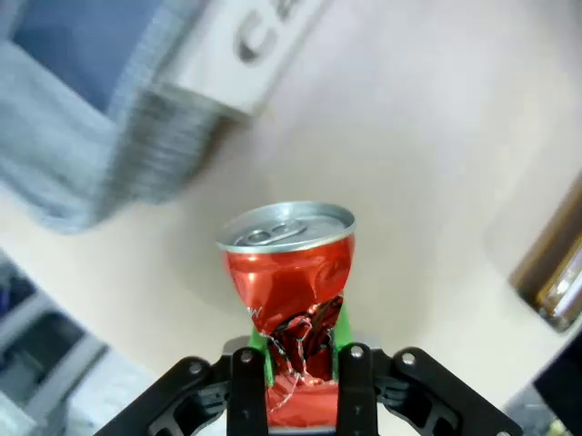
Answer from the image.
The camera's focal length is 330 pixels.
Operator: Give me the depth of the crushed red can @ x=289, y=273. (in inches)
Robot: 4.3 inches
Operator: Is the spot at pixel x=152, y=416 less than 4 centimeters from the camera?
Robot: nope
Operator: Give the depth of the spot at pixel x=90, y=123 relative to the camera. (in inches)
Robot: 6.8 inches
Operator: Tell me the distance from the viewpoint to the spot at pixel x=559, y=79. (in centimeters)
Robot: 15.2 centimeters
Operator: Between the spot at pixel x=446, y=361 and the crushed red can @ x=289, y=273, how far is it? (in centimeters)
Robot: 18.9 centimeters
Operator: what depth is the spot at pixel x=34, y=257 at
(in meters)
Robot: 0.222 meters
